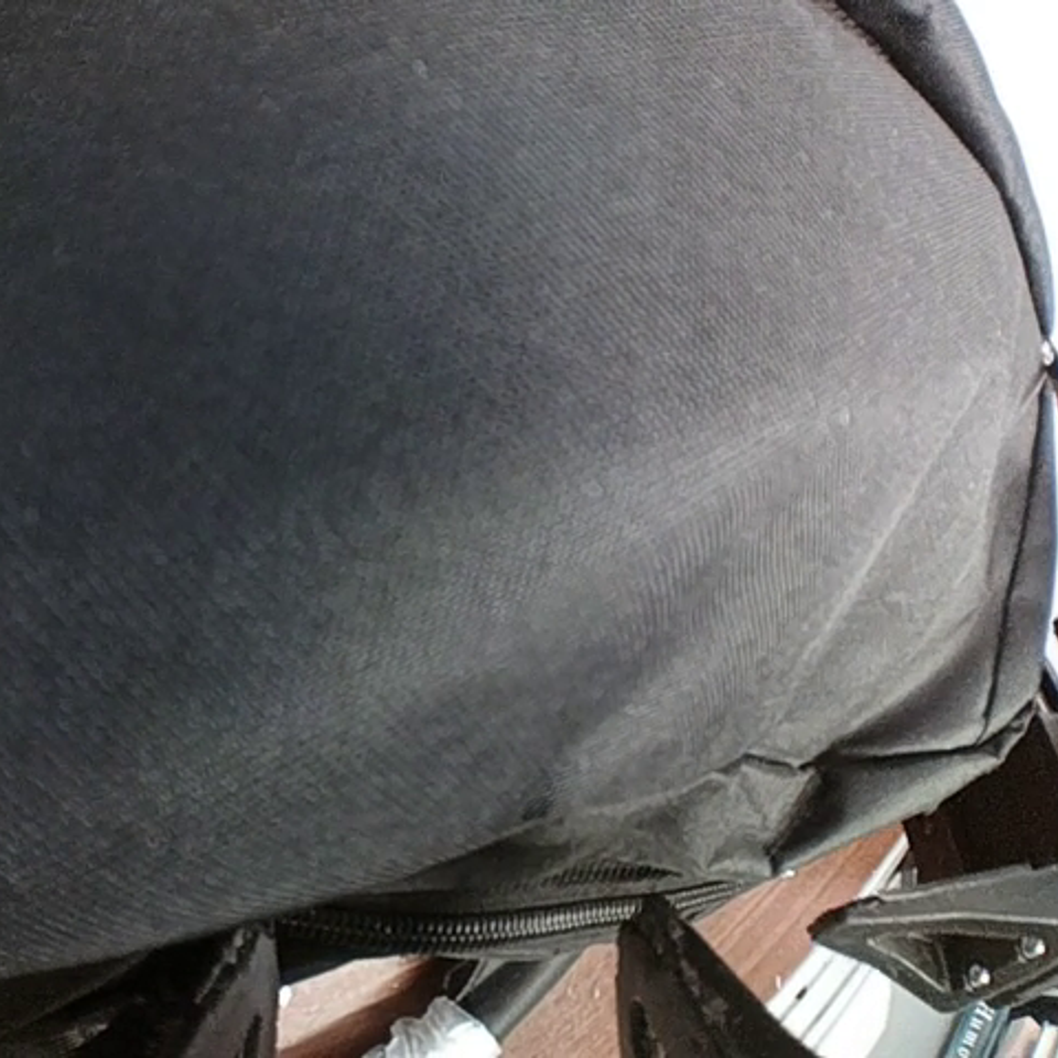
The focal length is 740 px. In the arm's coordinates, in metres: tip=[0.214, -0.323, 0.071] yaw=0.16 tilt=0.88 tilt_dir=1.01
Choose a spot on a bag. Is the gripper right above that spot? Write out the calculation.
Bag: at (340, 468)
Spot straight below the gripper: (417, 924)
Offset right in the picture ~ -0.039 m
Offset up in the picture ~ 0.050 m
Picture right, in the arm's axes = (cos(yaw), sin(yaw)) = (cos(0.16), sin(0.16)) = (0.987, 0.159)
Picture up, in the arm's axes = (-sin(yaw), cos(yaw)) = (-0.159, 0.987)
Move = offset right * picture right + offset up * picture up = -0.039 * (0.987, 0.159) + 0.050 * (-0.159, 0.987) = (-0.046, 0.043) m
New position = tip + move = (0.214, -0.323) + (-0.046, 0.043) = (0.168, -0.280) m
Length of the move = sqrt((-0.046)**2 + 0.043**2) = 0.063 m
Lined up (within 0.02 m)? 0.063 >= 0.02, so no
